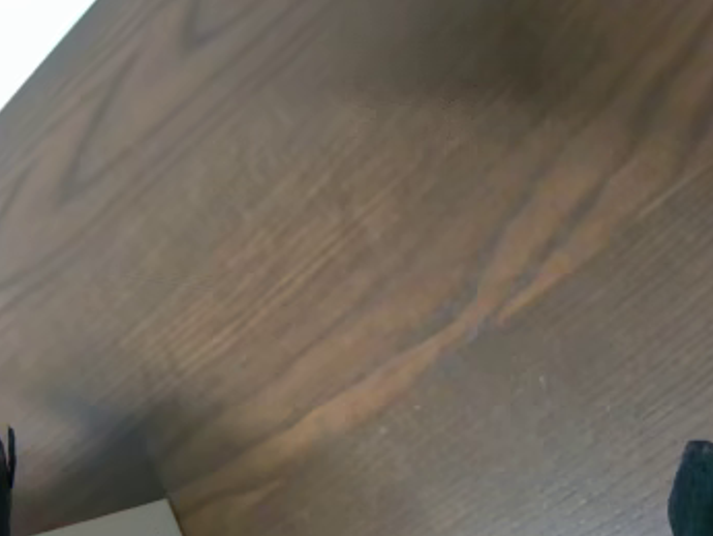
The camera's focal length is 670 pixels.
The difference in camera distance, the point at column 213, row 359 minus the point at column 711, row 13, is 10 cm.
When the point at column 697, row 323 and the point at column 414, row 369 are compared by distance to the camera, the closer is the point at column 697, row 323.
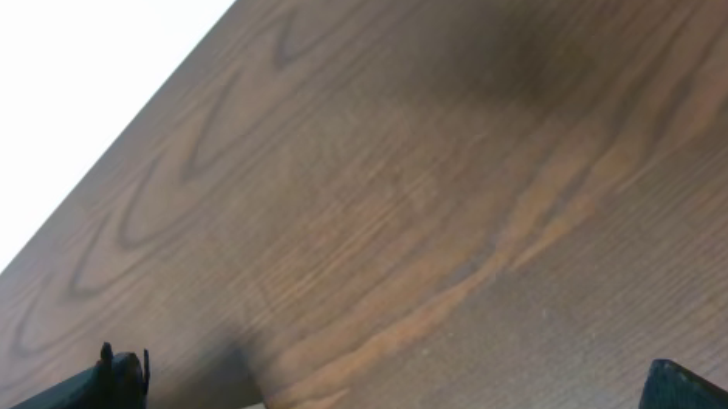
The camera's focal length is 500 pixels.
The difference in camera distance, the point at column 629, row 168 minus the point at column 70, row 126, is -22 cm.
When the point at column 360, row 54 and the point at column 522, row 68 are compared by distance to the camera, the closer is the point at column 522, row 68.
